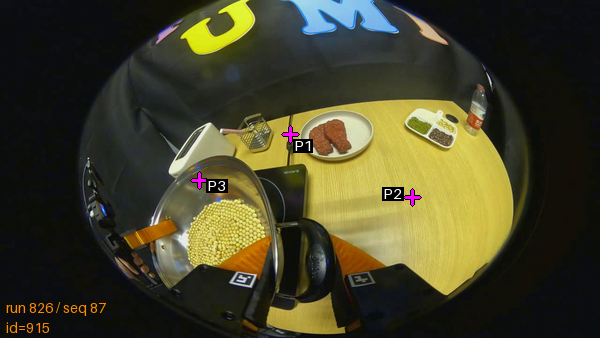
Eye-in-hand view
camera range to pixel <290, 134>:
19.2 in
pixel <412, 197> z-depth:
9.4 in
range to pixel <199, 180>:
8.3 in
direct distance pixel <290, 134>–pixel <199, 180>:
13.6 in
